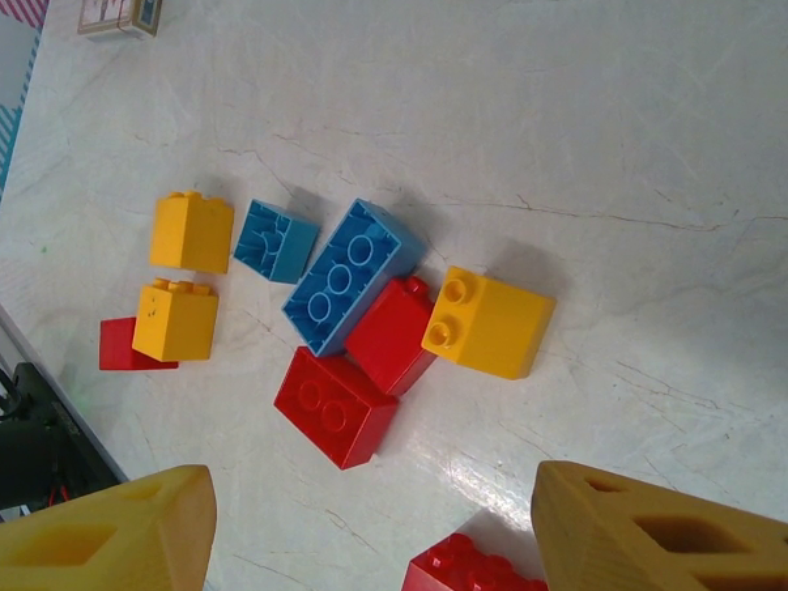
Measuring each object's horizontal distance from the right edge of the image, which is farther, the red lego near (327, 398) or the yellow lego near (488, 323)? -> the red lego
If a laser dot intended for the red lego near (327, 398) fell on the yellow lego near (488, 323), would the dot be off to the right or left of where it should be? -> right
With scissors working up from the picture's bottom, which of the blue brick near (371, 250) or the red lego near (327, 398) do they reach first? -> the red lego
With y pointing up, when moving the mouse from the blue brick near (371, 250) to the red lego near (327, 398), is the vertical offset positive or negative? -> negative
